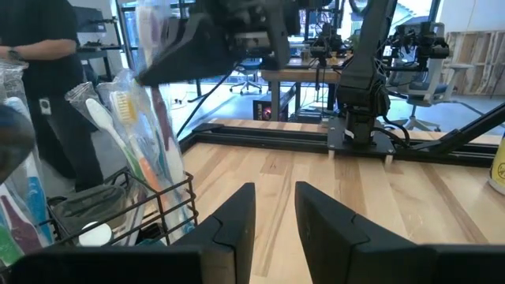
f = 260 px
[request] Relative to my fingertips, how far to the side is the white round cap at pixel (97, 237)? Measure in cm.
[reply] left 13.5 centimetres
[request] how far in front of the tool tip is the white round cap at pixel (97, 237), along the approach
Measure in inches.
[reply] 2.6 inches
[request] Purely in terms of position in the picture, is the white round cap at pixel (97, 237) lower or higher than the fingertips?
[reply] lower
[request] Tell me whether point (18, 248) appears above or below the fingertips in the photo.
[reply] below
